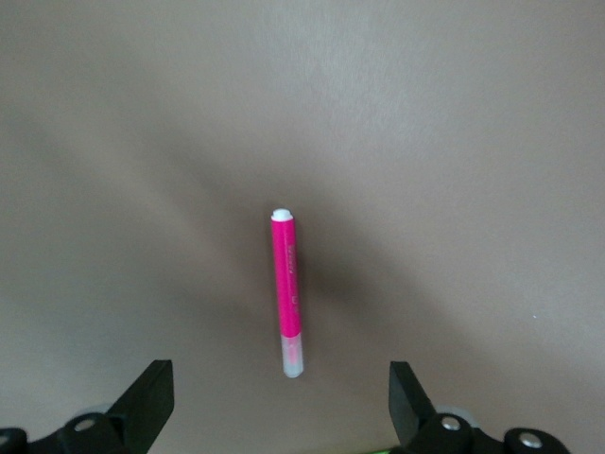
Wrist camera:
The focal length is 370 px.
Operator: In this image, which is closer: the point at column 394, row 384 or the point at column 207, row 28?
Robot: The point at column 394, row 384
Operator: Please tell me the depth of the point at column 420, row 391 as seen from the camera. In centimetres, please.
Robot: 12.3 centimeters
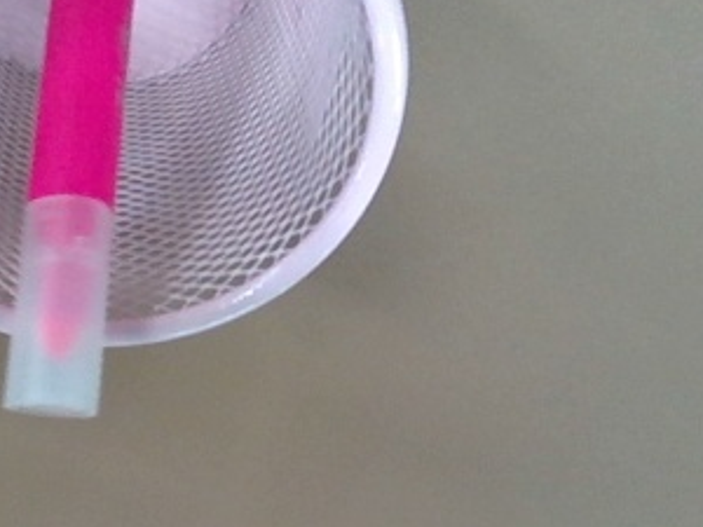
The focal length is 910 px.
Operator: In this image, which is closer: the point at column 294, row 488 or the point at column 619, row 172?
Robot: The point at column 619, row 172
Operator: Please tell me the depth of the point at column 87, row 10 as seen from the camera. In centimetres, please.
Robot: 15.7 centimeters
